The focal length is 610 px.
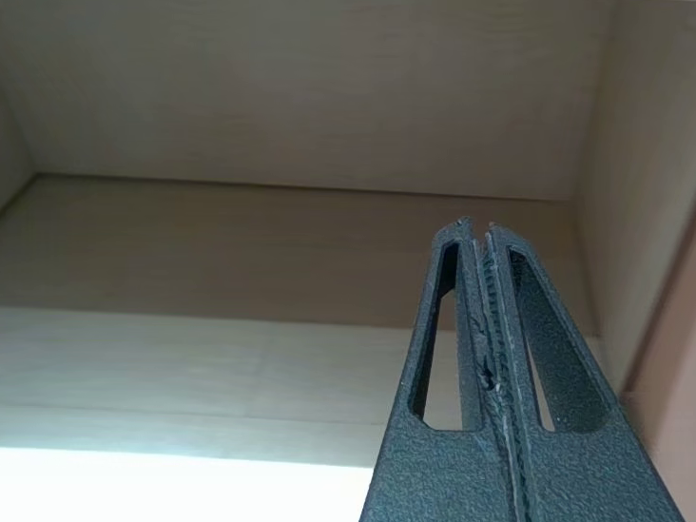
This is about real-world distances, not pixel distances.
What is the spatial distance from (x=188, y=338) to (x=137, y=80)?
528 mm

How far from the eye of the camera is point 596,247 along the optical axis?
1.024 m

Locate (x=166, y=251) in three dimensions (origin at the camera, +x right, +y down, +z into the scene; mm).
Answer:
(-332, -18, 1211)

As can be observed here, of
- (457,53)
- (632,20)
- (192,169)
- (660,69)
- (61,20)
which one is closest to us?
(660,69)

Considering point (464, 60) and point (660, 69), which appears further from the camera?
point (464, 60)

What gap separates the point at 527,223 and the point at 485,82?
0.290 meters

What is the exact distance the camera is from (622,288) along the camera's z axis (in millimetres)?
874

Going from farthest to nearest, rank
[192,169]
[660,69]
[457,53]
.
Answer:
1. [192,169]
2. [457,53]
3. [660,69]

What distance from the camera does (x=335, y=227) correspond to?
123.6cm

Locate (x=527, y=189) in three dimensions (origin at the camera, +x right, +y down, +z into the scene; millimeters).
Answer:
(373, -149, 1249)

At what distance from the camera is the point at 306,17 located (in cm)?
110.6

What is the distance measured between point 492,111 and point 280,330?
566 mm

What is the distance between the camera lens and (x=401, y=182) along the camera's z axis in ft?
4.219

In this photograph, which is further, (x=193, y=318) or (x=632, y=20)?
(x=193, y=318)

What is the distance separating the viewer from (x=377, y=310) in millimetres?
1066

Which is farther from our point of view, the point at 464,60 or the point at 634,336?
the point at 464,60

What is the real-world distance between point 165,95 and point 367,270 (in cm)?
52.3

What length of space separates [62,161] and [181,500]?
85.1cm

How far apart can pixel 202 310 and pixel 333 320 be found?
0.742ft

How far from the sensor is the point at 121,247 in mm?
1228

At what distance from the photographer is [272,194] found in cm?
132.6

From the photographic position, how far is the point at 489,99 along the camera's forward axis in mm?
1140

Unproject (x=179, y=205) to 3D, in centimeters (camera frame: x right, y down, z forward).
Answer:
(-33.6, -11.3, 131.3)
